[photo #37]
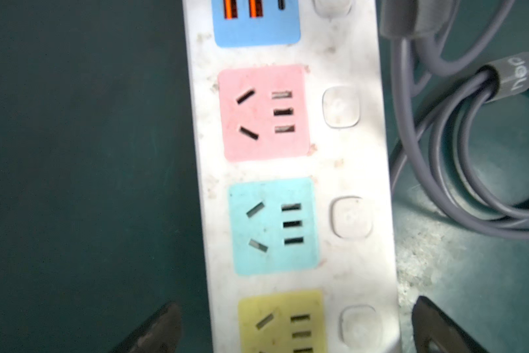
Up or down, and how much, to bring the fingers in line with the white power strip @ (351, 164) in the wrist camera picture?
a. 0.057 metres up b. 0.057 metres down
a
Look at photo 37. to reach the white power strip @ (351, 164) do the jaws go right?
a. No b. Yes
b
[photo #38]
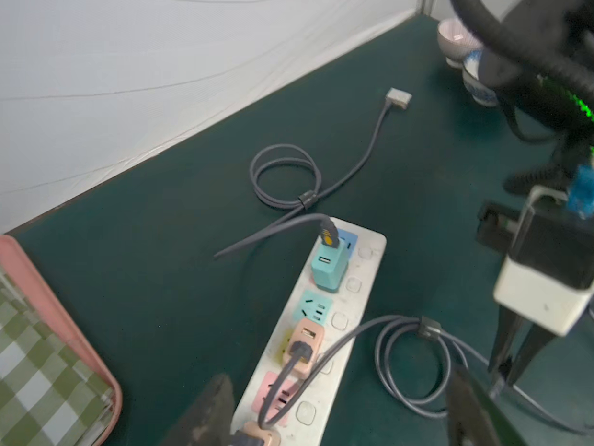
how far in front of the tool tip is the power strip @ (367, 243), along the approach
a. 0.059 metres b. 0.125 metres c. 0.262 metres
c
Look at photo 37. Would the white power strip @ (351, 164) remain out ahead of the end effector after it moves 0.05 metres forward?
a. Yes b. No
b
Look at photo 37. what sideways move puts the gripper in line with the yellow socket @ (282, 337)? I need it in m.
0.002 metres to the left.
